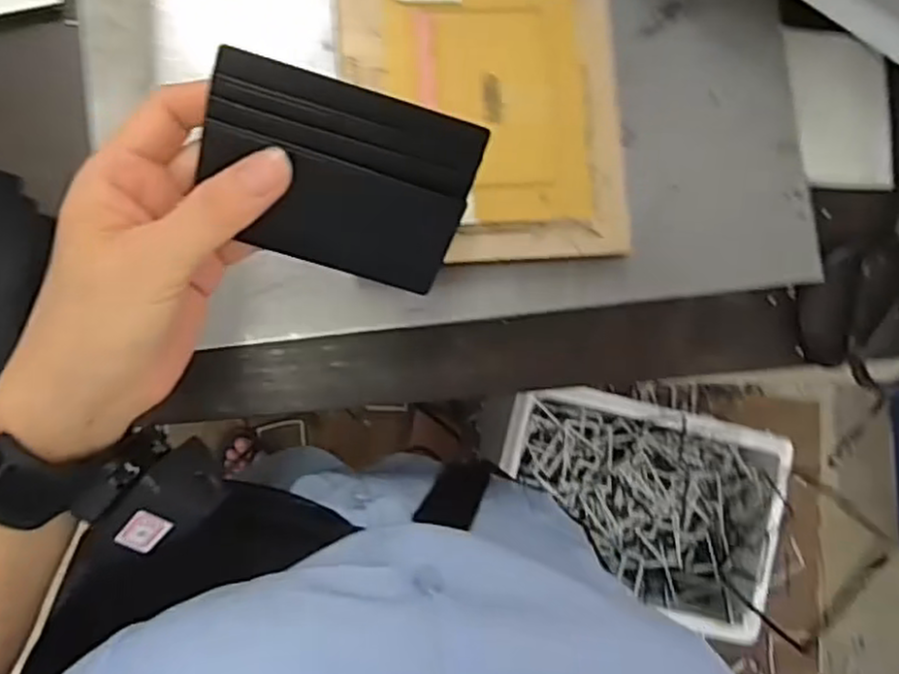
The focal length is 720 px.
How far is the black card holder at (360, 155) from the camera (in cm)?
27.7
